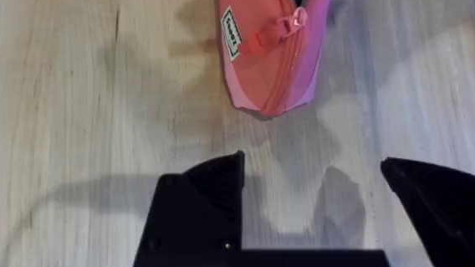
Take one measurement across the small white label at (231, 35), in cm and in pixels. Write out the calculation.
Actual size ≈ 3.8 cm
Edge pixels: (225, 12), (237, 55)
Size in the image = √((237 − 225)² + (55 − 12)²) = 45 px
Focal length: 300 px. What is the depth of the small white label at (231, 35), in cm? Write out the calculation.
Distance = focal length × actual size / size in the image = 300 × 3.8 / 45 = 25.3 cm
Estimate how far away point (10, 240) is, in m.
0.22
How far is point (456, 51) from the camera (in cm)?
34.2
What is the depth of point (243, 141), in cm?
27.2
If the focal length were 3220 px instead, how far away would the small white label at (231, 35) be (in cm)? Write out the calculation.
Distance = focal length × actual size / size in the image = 3220 × 3.8 / 45 = 271.9 cm
